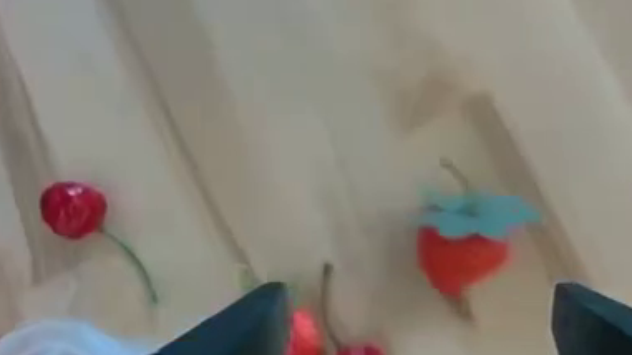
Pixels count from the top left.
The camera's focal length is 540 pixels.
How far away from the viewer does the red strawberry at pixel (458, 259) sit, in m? Looks like 0.201 m.
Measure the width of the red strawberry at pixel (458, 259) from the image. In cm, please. About 2.9 cm across.
